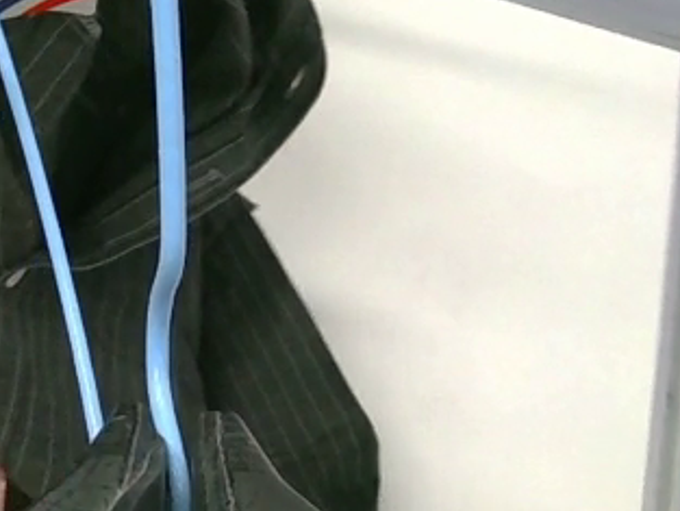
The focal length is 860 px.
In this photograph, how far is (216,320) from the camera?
1.591 feet

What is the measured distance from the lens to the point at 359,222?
0.652m

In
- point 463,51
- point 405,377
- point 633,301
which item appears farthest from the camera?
point 463,51

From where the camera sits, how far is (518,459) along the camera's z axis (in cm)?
58.5

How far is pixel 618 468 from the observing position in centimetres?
60.0

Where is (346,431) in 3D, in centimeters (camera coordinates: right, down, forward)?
(0.3, 9.0, 43.6)

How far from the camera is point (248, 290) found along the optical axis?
1.624ft

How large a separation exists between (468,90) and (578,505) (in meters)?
0.345

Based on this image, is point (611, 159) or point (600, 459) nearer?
point (600, 459)

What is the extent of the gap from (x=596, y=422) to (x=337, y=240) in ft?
0.717

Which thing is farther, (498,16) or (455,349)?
(498,16)

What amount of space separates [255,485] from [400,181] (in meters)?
0.586

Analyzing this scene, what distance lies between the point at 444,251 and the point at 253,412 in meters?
0.265

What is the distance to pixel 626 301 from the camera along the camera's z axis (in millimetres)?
670

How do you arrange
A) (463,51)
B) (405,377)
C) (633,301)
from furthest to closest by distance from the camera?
(463,51)
(633,301)
(405,377)

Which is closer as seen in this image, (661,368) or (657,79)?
(661,368)

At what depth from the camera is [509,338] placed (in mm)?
631

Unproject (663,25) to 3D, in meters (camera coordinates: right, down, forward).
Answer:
(0.287, -0.206, 0.843)

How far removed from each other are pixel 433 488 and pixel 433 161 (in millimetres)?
261

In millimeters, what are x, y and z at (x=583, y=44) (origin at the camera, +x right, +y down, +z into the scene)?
(206, -181, 797)

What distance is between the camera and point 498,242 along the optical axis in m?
0.671

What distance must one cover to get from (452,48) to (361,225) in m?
0.203

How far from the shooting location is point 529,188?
70.4 cm
